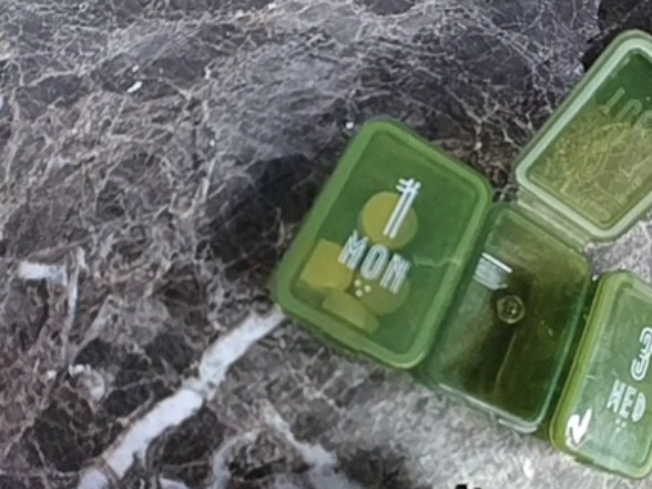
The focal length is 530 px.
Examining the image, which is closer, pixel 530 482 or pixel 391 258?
pixel 391 258

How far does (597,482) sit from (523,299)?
0.177ft

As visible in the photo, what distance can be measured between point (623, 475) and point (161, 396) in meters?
0.09

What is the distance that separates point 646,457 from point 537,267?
0.156 feet

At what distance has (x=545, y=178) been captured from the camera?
96 mm

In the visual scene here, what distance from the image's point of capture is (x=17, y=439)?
3.53 inches

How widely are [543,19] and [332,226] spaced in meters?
0.11

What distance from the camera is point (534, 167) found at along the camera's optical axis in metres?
0.10

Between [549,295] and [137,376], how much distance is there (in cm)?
8.6

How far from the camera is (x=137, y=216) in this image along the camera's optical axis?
10.5 centimetres

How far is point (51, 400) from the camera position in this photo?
0.305ft

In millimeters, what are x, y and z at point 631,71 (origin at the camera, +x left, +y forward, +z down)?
(-52, 76, -30)

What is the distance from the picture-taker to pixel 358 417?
0.342ft

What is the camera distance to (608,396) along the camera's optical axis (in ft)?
0.29

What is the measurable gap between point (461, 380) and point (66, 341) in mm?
79

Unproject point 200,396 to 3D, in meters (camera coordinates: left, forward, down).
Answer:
(0.025, 0.100, 0.030)

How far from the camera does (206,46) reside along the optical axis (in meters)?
0.12

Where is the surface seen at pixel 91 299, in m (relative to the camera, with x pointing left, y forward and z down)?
(0.048, 0.099, 0.011)

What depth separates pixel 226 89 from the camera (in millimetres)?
115
